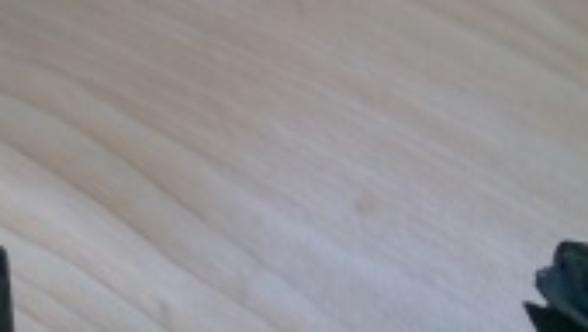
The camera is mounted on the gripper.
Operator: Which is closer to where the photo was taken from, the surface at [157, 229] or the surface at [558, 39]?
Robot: surface at [157, 229]
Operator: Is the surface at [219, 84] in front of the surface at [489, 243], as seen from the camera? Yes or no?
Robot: No.
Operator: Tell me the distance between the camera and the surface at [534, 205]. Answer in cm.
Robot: 18.1
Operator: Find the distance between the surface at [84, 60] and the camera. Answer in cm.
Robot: 20.9
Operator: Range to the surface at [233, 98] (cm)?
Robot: 20.0
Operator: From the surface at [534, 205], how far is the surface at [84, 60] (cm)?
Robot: 12.4
